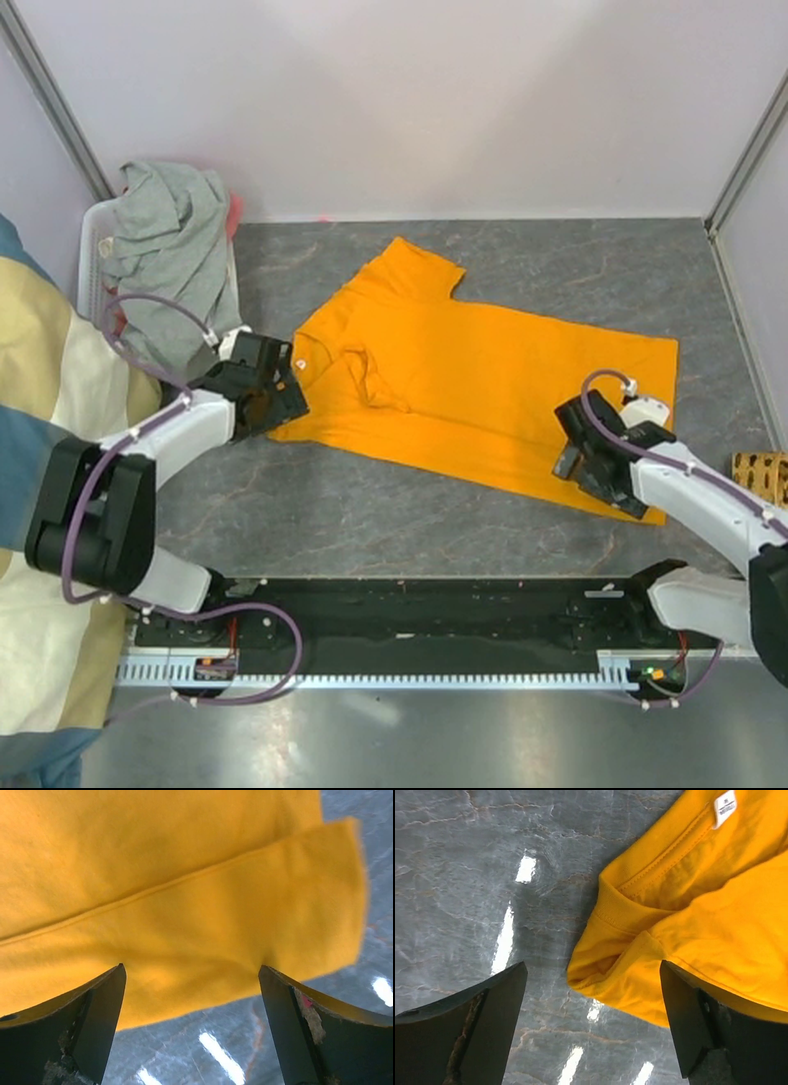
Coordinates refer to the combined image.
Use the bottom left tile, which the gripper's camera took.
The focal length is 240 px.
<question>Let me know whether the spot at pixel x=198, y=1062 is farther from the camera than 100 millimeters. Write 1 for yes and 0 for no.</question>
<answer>1</answer>
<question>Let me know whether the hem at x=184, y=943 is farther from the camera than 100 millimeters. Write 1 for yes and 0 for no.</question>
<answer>1</answer>
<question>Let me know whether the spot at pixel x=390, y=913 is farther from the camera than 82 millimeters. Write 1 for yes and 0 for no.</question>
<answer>1</answer>
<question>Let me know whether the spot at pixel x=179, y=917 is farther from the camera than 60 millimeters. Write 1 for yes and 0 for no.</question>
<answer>1</answer>
